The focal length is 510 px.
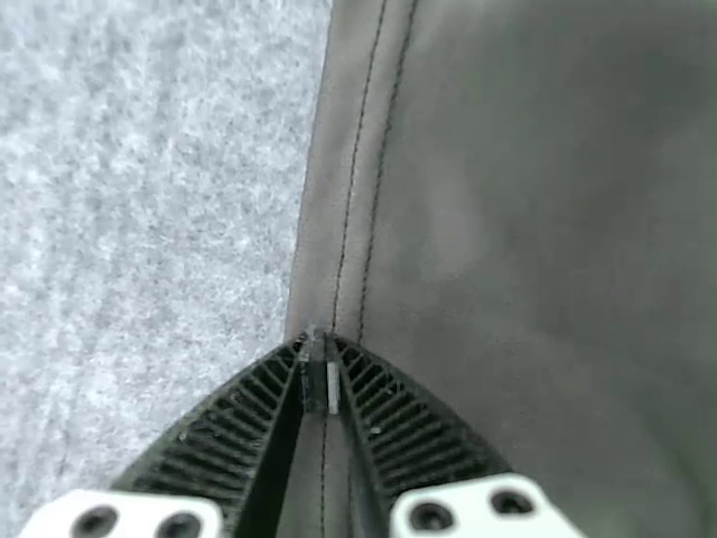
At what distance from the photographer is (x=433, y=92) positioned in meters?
0.118

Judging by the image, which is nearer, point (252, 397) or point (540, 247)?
point (252, 397)

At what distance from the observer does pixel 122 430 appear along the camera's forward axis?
0.134 meters

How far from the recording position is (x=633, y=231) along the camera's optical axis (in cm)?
12.3

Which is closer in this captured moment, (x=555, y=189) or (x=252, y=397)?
(x=252, y=397)

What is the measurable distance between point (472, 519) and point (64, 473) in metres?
0.114

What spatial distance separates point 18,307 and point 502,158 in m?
0.125

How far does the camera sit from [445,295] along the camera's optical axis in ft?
0.409

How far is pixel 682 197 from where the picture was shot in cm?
12.1

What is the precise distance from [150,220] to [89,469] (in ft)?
0.224

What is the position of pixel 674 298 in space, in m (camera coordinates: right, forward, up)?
(0.080, 0.124, -0.009)

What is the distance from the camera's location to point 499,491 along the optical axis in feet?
0.247

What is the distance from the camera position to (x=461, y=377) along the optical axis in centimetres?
12.7

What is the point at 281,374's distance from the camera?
0.365 feet

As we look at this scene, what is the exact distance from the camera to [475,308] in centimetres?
12.5

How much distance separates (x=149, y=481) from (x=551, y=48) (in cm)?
11.9

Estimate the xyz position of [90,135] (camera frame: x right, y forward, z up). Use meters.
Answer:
(-0.062, 0.124, 0.031)

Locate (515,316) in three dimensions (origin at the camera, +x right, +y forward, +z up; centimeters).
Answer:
(4.2, 12.6, -1.3)

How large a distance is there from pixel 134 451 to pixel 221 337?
39 mm

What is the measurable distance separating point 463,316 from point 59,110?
0.359 ft

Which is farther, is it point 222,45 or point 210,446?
point 222,45
